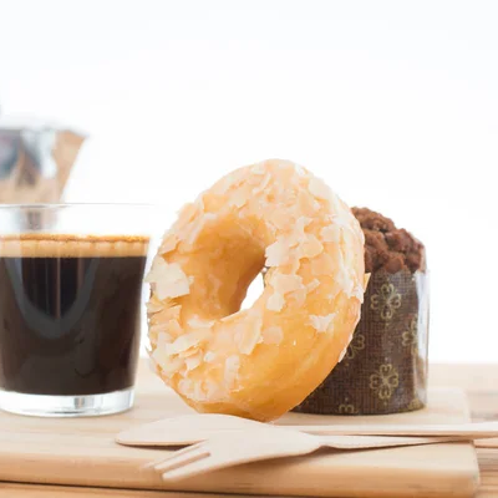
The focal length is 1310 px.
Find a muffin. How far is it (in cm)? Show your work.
Pixel: (384, 330)
Opposite edges: (366, 412), (401, 228)
Size in pixels = sqrt((401 - 366)^2 + (412 - 228)^2) = 187 px
Actual size: about 7.1 cm
Distance = focal length * actual size / size in pixels = 1310 * 7.1 / 187 = 49.7 cm
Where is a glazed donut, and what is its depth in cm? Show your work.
Pixel: (285, 306)
Opposite edges: (208, 411), (305, 169)
Size in pixels = sqrt((305 - 208)^2 + (411 - 169)^2) = 261 px
Actual size: about 9.1 cm
Distance = focal length * actual size / size in pixels = 1310 * 9.1 / 261 = 45.7 cm
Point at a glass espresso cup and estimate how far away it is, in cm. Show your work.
Pixel: (56, 301)
Opposite edges: (26, 207), (93, 413)
Size in pixels = sqrt((93 - 26)^2 + (413 - 207)^2) = 217 px
Actual size: about 8.3 cm
Distance = focal length * actual size / size in pixels = 1310 * 8.3 / 217 = 50.1 cm
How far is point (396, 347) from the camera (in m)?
0.498
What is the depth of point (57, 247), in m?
0.496
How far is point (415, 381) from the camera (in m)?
0.504
